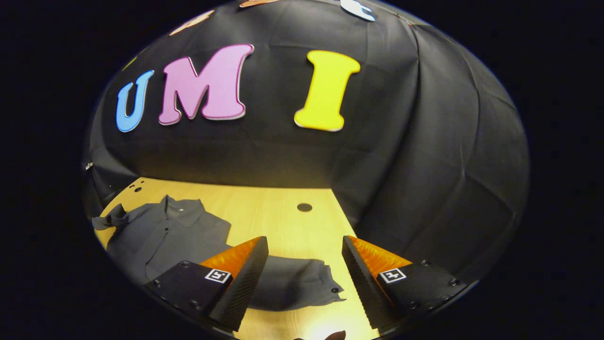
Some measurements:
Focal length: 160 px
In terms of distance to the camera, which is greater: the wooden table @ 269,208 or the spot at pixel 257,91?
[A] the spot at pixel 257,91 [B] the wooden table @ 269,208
[B]
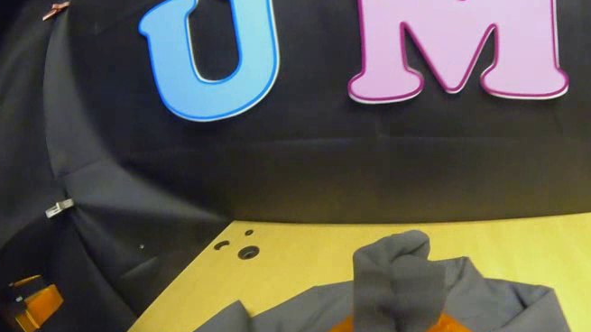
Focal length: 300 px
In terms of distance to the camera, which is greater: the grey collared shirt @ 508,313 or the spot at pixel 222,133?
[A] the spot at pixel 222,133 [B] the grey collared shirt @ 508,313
[A]
